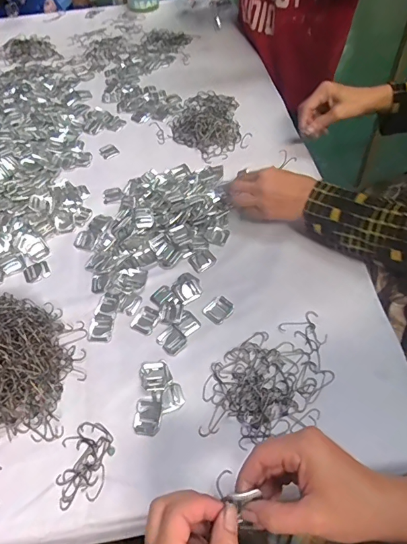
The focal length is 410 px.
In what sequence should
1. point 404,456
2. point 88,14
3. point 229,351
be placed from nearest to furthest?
point 404,456
point 229,351
point 88,14

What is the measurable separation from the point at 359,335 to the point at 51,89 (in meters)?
0.78

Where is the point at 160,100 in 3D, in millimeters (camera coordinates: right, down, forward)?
(-88, -348, 824)

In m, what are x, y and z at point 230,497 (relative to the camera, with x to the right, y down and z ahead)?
(0.021, 0.172, 0.311)

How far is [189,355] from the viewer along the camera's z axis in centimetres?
49.8

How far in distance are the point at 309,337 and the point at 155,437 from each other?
21.8 centimetres

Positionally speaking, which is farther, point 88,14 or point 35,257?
point 88,14

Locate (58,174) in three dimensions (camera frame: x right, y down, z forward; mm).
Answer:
(-251, -169, 704)

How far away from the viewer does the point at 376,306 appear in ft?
1.72

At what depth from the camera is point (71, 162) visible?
2.372 ft

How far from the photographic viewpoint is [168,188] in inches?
25.76

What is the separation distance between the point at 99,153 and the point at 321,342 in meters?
0.51

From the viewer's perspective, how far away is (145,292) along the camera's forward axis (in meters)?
0.56

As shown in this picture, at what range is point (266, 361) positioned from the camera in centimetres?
49.0

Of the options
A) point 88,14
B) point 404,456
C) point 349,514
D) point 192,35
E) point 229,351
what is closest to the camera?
point 349,514

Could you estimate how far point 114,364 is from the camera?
499mm

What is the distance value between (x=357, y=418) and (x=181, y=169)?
18.09 inches

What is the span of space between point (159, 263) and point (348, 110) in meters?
0.38

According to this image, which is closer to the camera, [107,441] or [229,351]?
[107,441]

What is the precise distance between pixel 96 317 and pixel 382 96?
1.785 feet

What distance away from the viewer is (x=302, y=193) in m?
0.54

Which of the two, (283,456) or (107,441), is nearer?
(283,456)

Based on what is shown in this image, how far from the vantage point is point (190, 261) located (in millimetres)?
586
